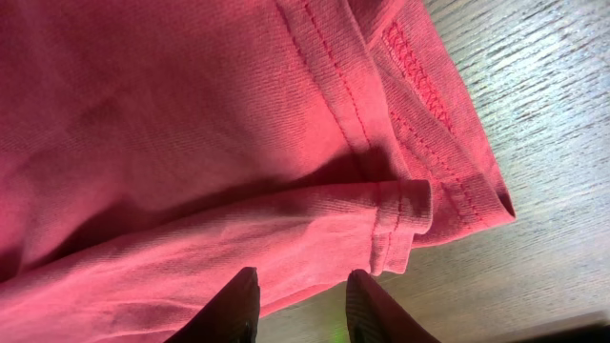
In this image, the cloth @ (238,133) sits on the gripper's left.
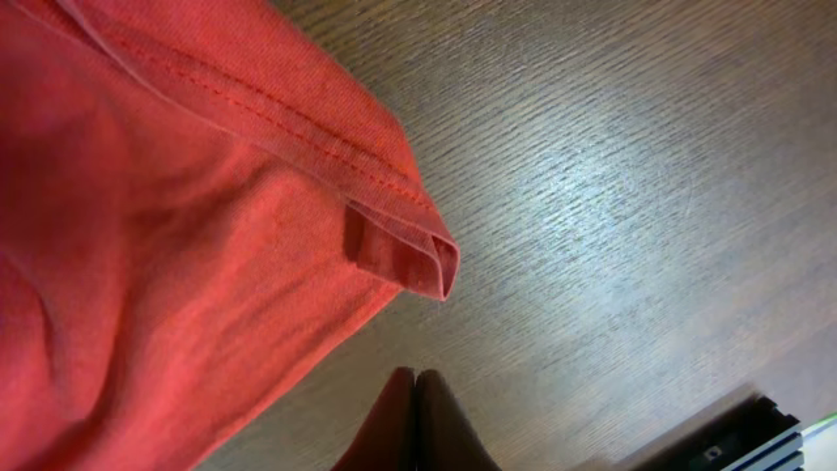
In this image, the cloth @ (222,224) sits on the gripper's left.
